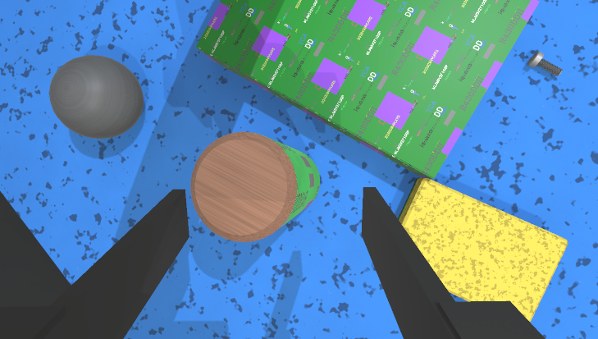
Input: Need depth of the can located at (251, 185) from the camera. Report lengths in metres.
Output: 0.168 metres
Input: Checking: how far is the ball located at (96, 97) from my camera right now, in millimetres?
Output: 261 millimetres
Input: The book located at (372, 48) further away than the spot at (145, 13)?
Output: No
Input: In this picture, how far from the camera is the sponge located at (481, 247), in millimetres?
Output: 252 millimetres
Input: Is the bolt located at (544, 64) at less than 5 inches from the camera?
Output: No
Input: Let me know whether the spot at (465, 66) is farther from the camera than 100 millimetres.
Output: Yes
